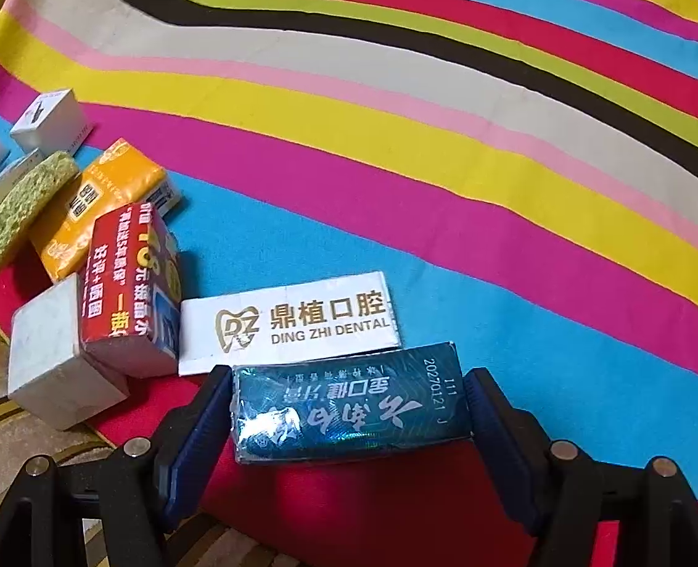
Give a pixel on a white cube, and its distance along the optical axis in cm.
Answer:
[48, 362], 10.0 cm

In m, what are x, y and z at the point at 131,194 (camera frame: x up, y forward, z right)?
(0.039, 0.147, -0.098)

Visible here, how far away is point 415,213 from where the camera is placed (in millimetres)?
172

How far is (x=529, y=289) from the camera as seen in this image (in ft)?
0.50

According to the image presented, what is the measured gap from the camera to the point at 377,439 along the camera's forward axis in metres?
0.10

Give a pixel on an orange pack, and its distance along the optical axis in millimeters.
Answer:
(91, 208), 143 millimeters

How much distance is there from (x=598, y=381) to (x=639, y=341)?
34mm

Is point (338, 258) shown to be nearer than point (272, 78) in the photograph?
Yes

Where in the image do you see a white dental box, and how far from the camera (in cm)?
(288, 322), 13.1 cm

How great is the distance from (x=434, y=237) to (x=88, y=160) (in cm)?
22.3

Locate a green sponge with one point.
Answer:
(20, 211)

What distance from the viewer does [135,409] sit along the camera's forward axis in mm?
132

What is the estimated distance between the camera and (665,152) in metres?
0.20

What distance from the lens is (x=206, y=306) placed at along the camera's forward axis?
0.13m

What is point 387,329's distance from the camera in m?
0.13

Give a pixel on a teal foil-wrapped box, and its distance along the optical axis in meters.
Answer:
[347, 408], 0.103 meters

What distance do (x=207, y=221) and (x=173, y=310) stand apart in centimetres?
5.6

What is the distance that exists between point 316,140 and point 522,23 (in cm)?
26.3

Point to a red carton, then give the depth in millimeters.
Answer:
[128, 288], 111 millimeters

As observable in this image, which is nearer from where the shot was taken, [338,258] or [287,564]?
[287,564]

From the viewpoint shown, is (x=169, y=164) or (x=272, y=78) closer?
(x=169, y=164)

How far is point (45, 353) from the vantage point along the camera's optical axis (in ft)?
0.34

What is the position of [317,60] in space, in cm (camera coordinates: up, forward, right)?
(15.8, 23.5, -2.2)
